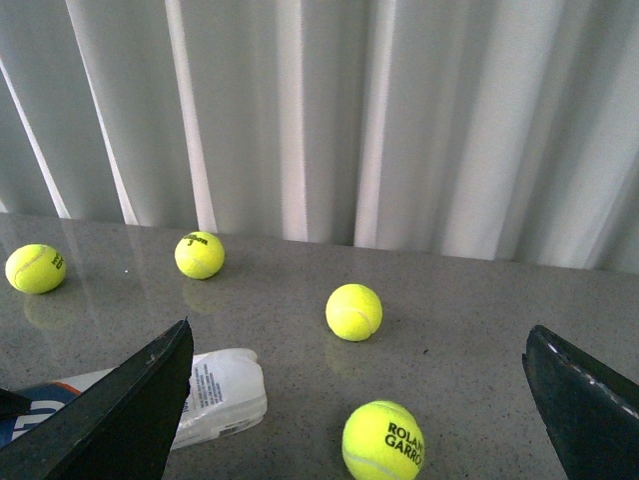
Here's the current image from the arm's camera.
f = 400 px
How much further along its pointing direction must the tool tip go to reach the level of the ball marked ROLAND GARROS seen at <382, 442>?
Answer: approximately 0.11 metres
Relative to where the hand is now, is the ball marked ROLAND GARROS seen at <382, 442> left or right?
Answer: right
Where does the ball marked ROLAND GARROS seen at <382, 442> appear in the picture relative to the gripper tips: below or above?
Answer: below
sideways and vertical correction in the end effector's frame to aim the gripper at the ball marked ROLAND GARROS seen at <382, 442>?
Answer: right 0.04 metres, then down 0.21 metres
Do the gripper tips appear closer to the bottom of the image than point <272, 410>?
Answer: no
